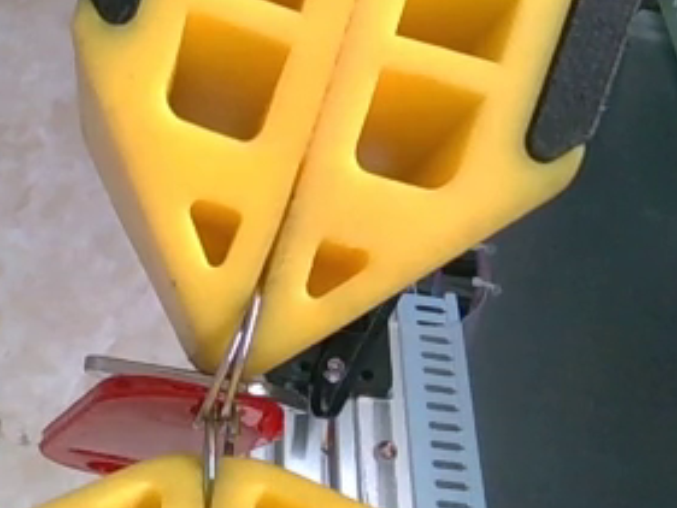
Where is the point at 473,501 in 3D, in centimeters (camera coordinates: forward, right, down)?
(53.0, 6.9, 12.9)

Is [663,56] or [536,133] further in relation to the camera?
[663,56]

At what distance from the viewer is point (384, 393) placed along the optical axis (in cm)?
54.6

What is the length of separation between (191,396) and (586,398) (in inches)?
20.32

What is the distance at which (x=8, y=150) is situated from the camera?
22.12 inches

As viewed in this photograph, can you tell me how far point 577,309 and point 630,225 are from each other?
0.297 feet

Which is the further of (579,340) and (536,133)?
(579,340)

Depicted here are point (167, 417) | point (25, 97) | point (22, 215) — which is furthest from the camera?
point (25, 97)

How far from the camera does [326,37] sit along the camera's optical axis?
9.0 centimetres

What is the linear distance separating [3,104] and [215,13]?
0.536m

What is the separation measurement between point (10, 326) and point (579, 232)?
0.376 metres

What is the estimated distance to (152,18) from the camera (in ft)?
0.287

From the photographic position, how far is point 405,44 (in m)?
0.091

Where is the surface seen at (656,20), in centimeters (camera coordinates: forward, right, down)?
(82.2, 26.4, -19.7)

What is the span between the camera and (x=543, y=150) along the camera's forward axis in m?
0.094

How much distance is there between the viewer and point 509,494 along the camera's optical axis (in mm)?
541

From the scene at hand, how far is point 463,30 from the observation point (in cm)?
9.8

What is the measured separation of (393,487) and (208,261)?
444 mm

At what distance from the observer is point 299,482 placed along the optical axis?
0.088 meters

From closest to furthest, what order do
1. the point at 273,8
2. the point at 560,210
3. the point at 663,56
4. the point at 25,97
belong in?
the point at 273,8
the point at 25,97
the point at 560,210
the point at 663,56

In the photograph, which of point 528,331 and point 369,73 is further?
point 528,331

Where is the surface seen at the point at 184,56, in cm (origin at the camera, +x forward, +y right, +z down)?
(9.3, -1.5, -2.0)
